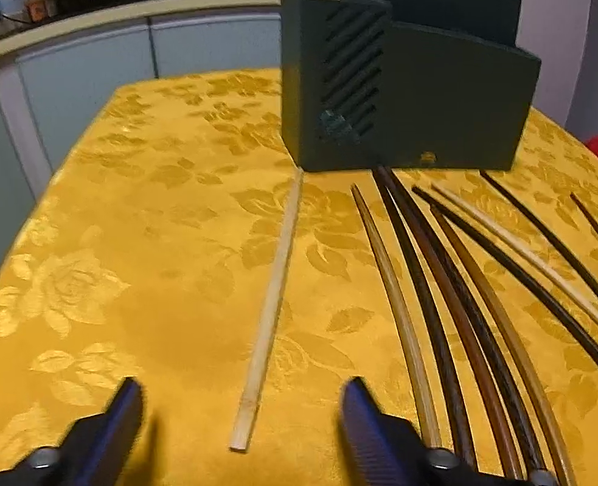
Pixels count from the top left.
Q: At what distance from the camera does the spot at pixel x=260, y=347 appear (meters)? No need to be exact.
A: 0.15 meters
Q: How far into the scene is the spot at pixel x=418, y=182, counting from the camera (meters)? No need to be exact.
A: 0.27 meters
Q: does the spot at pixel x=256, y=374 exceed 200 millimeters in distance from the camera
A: Nope
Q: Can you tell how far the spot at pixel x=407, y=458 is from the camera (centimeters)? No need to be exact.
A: 7 centimeters
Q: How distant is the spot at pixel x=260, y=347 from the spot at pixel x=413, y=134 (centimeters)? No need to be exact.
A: 20 centimeters
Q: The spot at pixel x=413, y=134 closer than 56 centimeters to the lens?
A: Yep
